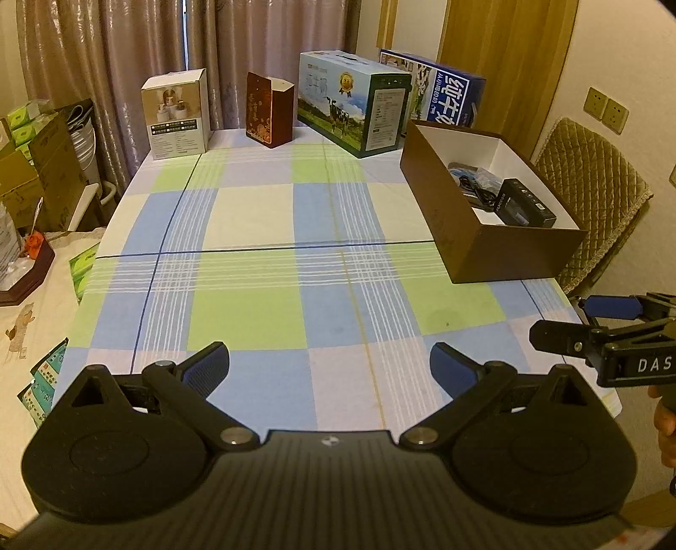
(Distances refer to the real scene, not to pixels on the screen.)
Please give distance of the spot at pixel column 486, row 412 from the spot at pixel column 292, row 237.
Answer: about 0.440 meters
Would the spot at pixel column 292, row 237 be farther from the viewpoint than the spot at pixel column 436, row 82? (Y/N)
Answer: N
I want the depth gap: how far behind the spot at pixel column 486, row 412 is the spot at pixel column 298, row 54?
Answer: about 1.194 meters
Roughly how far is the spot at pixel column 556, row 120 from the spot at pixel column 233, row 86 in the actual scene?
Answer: about 1.389 meters
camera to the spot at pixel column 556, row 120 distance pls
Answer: about 0.752 meters
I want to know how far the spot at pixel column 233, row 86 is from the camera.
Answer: about 1.297 meters
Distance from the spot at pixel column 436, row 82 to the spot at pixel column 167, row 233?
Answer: about 0.660 meters
